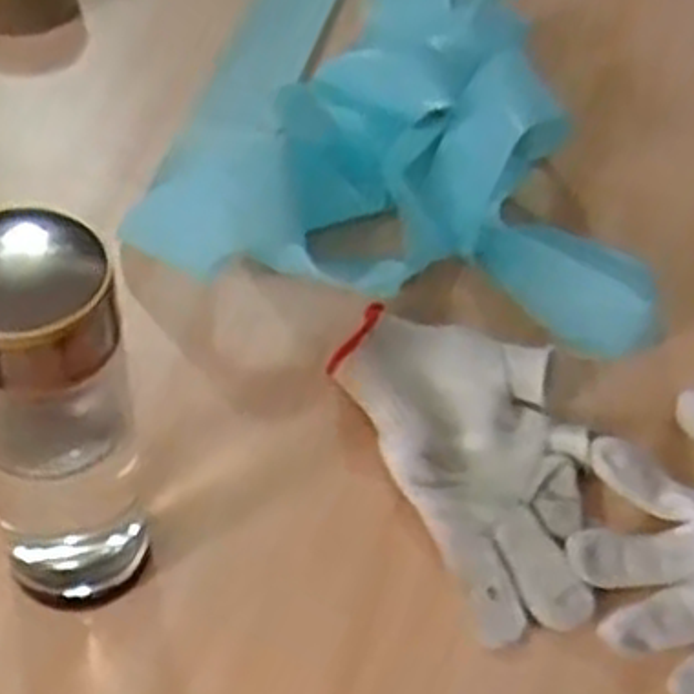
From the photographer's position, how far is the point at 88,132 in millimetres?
794

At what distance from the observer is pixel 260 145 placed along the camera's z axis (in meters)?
0.723

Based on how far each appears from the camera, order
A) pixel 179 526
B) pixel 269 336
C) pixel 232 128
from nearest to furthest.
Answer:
pixel 179 526 < pixel 269 336 < pixel 232 128

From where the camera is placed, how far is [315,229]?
70.0 centimetres

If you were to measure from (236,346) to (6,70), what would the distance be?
0.891 feet

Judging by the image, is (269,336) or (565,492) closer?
(565,492)

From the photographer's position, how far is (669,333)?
69.1 cm

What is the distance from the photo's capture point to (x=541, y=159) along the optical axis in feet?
2.462

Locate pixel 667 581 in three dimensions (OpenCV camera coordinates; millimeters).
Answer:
(150, 110, 576)

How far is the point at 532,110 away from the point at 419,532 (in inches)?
10.47

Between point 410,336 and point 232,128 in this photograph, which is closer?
point 410,336

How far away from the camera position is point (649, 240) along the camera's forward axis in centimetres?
73.0

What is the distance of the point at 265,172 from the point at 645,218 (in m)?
0.223

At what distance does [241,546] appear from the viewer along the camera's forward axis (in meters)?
0.586

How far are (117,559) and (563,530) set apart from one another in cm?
20.9

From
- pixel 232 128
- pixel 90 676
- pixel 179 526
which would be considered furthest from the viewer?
pixel 232 128

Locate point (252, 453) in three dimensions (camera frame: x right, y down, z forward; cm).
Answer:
(-4.7, 5.4, 62.2)

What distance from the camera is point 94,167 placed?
0.780 metres

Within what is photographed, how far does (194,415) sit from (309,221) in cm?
13.5

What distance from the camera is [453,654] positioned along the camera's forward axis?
55.4 cm

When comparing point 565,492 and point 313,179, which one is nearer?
point 565,492

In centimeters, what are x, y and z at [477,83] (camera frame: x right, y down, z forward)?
(7.5, -15.1, 73.7)

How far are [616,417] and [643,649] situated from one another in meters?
0.133
